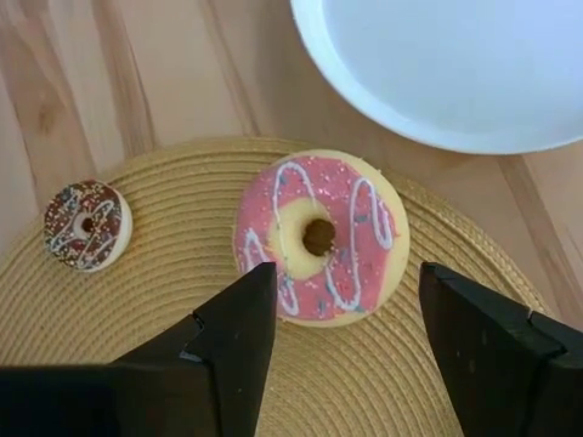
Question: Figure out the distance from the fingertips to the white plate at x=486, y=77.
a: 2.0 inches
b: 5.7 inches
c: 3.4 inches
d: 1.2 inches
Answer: b: 5.7 inches

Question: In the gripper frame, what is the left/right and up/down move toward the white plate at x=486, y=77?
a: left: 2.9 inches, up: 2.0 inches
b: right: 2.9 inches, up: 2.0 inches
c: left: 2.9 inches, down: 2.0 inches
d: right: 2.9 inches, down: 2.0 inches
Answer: b: right: 2.9 inches, up: 2.0 inches

